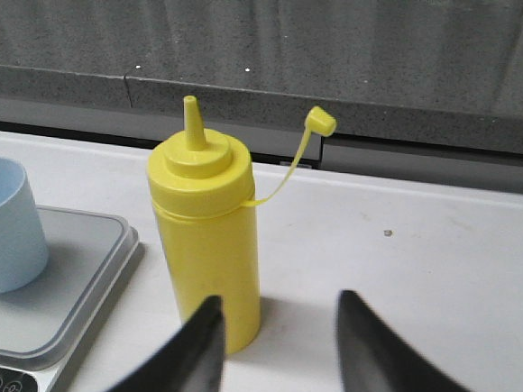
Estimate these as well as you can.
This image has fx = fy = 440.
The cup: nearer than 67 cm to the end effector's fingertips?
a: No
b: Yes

b: Yes

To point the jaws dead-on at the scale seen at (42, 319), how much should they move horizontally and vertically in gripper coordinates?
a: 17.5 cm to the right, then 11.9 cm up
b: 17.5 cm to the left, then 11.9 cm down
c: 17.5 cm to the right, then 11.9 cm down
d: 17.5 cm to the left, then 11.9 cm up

b: 17.5 cm to the left, then 11.9 cm down

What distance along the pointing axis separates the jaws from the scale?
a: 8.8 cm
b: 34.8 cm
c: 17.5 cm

c: 17.5 cm

